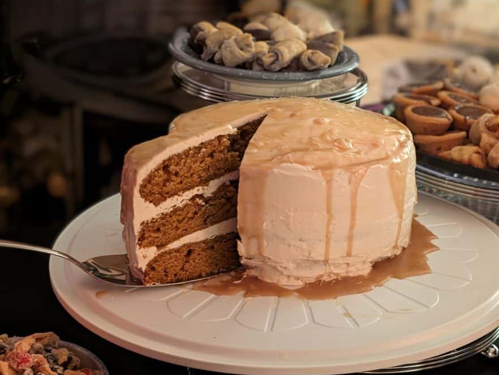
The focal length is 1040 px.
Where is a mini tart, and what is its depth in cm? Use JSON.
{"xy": [439, 141], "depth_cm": 92.3}
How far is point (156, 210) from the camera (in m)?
0.786
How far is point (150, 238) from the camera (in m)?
0.789
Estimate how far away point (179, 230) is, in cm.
81.0
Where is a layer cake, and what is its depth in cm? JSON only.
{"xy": [269, 193], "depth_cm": 76.3}
